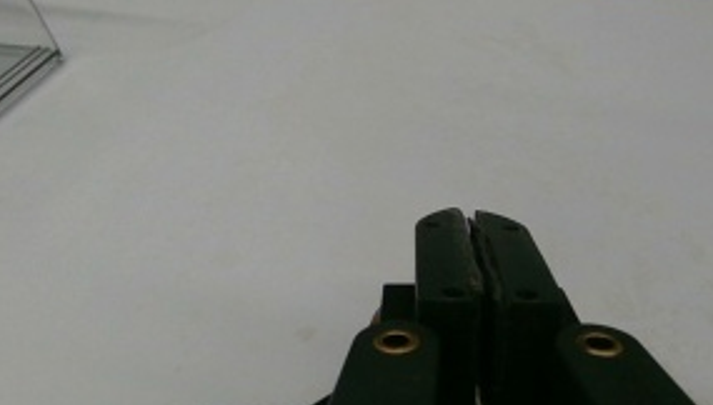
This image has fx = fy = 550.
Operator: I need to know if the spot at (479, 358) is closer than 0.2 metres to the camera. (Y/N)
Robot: Y
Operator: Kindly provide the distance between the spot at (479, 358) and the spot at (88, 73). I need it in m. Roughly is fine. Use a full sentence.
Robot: The distance separating the spot at (479, 358) and the spot at (88, 73) is roughly 0.27 metres.
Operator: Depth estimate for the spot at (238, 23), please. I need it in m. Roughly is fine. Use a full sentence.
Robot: Seen from the camera, the spot at (238, 23) lies at a depth of 0.31 metres.
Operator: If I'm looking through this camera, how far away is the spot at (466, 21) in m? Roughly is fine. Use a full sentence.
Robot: The camera sees the spot at (466, 21) at a depth of 0.30 metres.
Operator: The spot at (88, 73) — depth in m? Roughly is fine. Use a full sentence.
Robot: The z-distance from the camera to the spot at (88, 73) is 0.29 metres.
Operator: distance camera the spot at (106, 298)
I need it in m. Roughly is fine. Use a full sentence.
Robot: From the look of it, the spot at (106, 298) is 0.19 metres from the camera.
